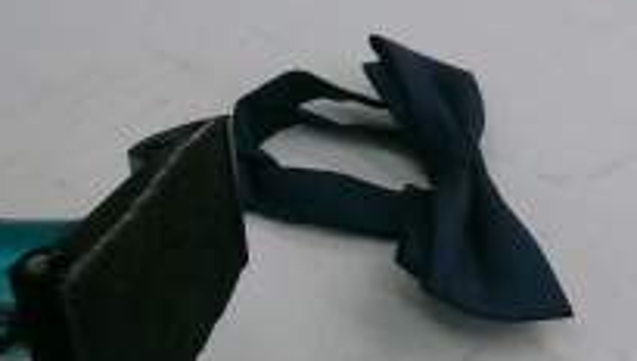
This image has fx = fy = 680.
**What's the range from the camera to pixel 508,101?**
It's 27.4 centimeters away.

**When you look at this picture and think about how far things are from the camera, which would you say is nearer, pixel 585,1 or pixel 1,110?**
It looks like pixel 1,110 is nearer.

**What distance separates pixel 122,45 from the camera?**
I'd say 29.1 centimeters.

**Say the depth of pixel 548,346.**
Approximately 19.0 centimeters.

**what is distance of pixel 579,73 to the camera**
I'd say 29.1 centimeters.

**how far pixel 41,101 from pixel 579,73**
approx 21.8 centimeters

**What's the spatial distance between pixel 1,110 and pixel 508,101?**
About 18.8 centimeters.

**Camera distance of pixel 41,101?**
The depth is 26.3 centimeters.

